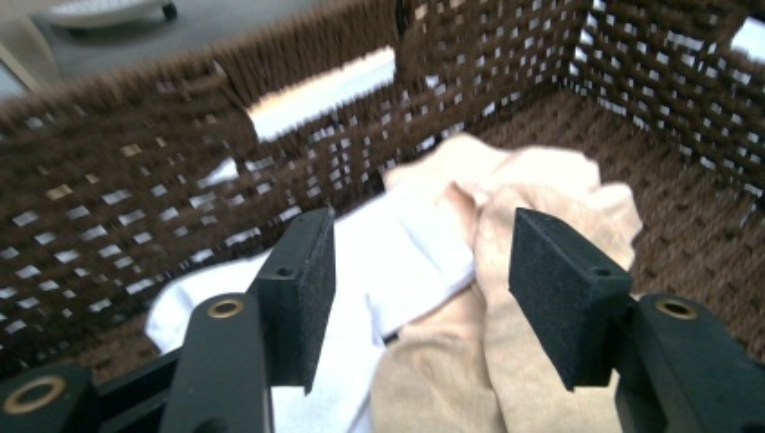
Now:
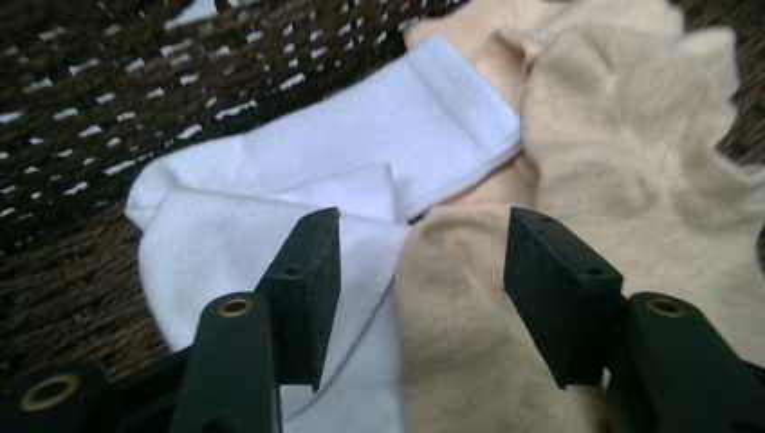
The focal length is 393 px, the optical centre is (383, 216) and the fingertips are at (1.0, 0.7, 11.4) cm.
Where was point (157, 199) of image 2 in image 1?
[176, 321]
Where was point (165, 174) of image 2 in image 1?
[181, 296]
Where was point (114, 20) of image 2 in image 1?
[161, 185]
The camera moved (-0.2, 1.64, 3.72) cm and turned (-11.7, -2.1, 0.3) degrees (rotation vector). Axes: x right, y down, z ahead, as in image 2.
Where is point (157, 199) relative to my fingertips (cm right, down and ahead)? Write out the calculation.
Same point in image 1: (176, 321)
Lens distortion: small
Without the rotation = (176, 321) rotated by (11.7, 2.1, -0.3) degrees = (201, 238)
Disparity in x = 201 - 157 = 44 px
Pixels from centre = 201 - 383 = -182 px
Depth = (focal length * move right - pixels from centre * move ahead) / disparity = (393 * (-0.2) - (-182) * 3.72) / 44 = (-78.6 - (-677.04)) / 44 = 598.44 / 44 = 13.6 cm
Right of the camera = (x - centre x) * depth / focal length = (157 - 383) * 13.6 / 393 = -7.8 cm
Down from the camera = (y - centre y) * depth / focal length = (199 - 216) * 13.6 / 393 = -0.6 cm
Offset = (right, down, depth) - fingertips = (-7.8, -0.6, 13.6) - (1.0, 0.7, 11.4) = (-8.8, -1.3, 2.2) cm
Between the fingers? no
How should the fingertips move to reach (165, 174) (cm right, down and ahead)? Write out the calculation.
Same point in image 1: (181, 296)
Lens distortion: small
Without the rotation = (181, 296) rotated by (11.7, 2.1, -0.3) degrees = (203, 215)
Disparity in y = 215 - 174 = 41 px
Pixels from centre = 215 - 216 = -1 px
Depth = (focal length * move down - pixels from centre * move ahead) / disparity = (393 * 1.64 - (-1) * 3.72) / 41 = (644.52 - (-3.72)) / 41 = 648.24 / 41 = 15.8 cm
Right of the camera = (x - centre x) * depth / focal length = (165 - 383) * 15.8 / 393 = -8.8 cm
Down from the camera = (y - centre y) * depth / focal length = (174 - 216) * 15.8 / 393 = -1.7 cm
Offset = (right, down, depth) - fingertips = (-8.8, -1.7, 15.8) - (1.0, 0.7, 11.4) = (-9.8, -2.4, 4.4) cm
Between the fingers? no
